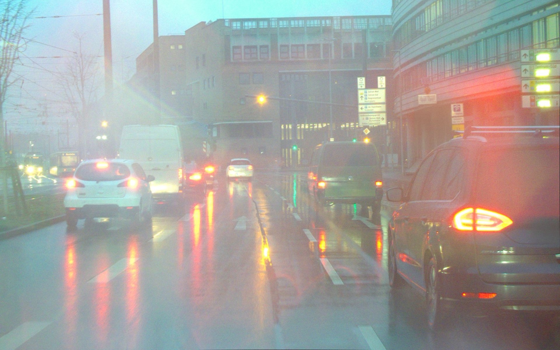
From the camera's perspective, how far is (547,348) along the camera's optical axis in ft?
24.1

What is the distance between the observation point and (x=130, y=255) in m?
22.1

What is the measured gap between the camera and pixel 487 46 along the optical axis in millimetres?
37231

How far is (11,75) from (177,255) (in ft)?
25.3

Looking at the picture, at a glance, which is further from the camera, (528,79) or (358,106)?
(358,106)

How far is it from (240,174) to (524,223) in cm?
5859

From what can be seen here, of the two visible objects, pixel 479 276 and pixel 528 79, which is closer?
pixel 479 276

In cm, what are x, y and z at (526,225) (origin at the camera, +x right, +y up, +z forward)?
(183, -39, 736)

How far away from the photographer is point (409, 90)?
259ft

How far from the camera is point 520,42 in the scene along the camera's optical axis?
3693 centimetres

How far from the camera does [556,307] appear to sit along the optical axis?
7311 millimetres

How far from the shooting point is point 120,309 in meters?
21.9

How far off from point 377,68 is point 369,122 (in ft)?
13.9

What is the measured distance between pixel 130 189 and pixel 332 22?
58454mm

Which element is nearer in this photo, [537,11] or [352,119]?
[537,11]

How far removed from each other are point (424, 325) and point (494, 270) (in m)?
0.66

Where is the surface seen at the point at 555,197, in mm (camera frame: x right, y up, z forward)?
(2045, -189, 7375)

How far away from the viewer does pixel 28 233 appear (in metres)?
19.7

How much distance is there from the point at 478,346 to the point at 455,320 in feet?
0.81

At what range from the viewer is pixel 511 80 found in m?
46.0

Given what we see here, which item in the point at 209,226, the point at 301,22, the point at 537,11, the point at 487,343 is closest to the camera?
the point at 487,343

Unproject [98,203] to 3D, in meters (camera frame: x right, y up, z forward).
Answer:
(-3.95, -0.69, 22.01)

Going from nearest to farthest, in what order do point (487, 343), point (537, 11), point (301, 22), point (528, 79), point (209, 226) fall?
1. point (487, 343)
2. point (528, 79)
3. point (537, 11)
4. point (209, 226)
5. point (301, 22)
